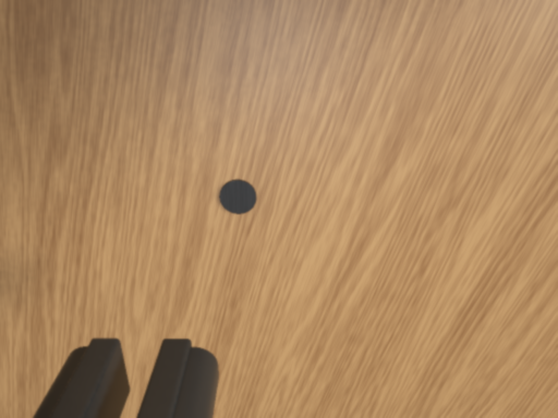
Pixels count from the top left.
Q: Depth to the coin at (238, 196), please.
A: Around 21.9 cm.
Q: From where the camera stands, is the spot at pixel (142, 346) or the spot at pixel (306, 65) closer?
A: The spot at pixel (306, 65).
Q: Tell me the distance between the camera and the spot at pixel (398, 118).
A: Estimated at 20.3 cm.
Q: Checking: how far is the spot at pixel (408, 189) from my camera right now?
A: About 21.9 cm from the camera.
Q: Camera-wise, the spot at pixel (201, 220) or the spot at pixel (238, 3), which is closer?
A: The spot at pixel (238, 3) is nearer.
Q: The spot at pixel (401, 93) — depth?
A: About 19.8 cm from the camera.
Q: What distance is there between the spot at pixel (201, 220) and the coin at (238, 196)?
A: I get 2.5 cm.
